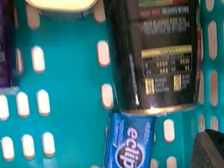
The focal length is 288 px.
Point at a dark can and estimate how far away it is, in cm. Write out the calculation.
Position in the image: (156, 30)
Edge pixels: (111, 28), (197, 28)
Span in pixels = 197 - 111 = 86 px
Physical span ≈ 5.8 cm
Depth = focal length × physical span / span in pixels = 288 × 5.8 / 86 = 19.4 cm
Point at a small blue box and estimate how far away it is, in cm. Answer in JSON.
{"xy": [128, 157], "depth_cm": 23.9}
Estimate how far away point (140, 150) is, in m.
0.24
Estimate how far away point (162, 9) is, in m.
0.18
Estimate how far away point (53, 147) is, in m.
0.26
